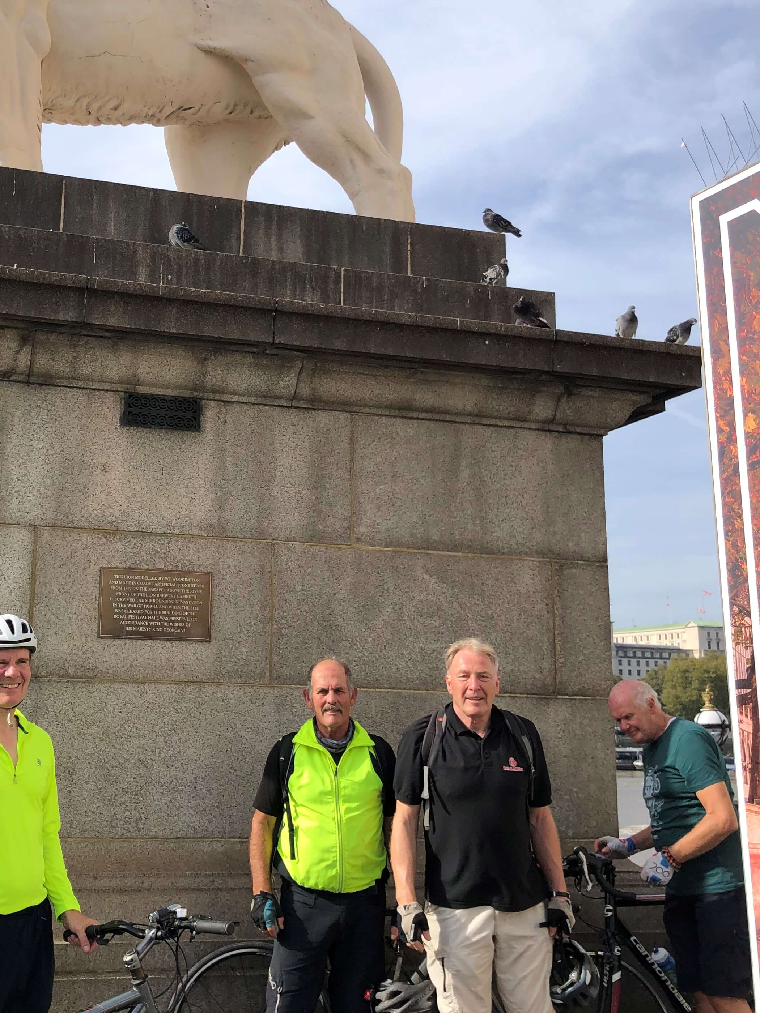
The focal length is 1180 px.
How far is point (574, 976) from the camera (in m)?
5.61
